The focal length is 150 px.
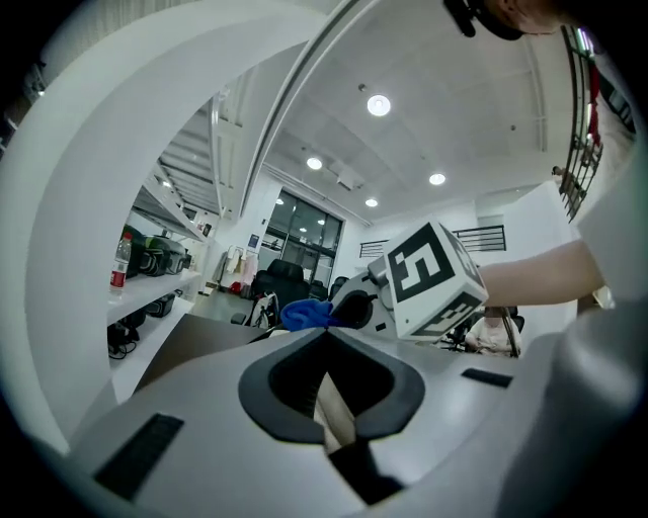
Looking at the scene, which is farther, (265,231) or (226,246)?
(265,231)

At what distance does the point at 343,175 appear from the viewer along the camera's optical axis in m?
5.286

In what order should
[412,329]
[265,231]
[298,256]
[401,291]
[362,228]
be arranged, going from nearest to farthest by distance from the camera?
[412,329] → [401,291] → [265,231] → [298,256] → [362,228]

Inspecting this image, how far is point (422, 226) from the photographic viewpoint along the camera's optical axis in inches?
4.52

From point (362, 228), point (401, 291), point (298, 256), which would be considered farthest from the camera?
point (362, 228)

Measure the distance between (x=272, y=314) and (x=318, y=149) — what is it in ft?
19.401

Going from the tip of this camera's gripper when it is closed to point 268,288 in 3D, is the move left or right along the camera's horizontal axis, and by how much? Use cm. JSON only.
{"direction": "left", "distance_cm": 49.7}

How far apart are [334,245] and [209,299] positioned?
17.814 ft

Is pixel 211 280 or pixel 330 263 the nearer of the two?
pixel 211 280

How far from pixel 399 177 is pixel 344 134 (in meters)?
2.655

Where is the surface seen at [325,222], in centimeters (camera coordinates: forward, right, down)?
(701.2, 5.7, -146.9)

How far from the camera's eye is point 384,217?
7575mm

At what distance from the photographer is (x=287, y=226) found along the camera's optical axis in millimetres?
6030

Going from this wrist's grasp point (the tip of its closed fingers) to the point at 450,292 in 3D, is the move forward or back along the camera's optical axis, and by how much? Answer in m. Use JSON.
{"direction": "back", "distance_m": 0.033}

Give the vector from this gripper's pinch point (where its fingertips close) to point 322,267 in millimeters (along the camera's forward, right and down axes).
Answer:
(6622, -88, 576)

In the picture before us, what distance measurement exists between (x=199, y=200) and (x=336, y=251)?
5.967 meters

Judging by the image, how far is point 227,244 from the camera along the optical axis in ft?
15.016

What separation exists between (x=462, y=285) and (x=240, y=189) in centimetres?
335.7

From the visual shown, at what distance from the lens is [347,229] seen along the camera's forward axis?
7.261 meters

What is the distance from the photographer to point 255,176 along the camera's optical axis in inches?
102.95

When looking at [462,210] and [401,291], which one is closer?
[401,291]

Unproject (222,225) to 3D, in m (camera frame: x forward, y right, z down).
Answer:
(4.540, -3.434, -0.957)

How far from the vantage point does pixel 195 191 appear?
1.234 metres

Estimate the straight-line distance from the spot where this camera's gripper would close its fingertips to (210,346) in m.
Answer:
0.399

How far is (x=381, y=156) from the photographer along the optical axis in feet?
15.526

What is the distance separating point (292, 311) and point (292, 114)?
19.578 ft

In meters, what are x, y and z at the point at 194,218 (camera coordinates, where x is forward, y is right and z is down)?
(4.039, -4.223, -1.160)
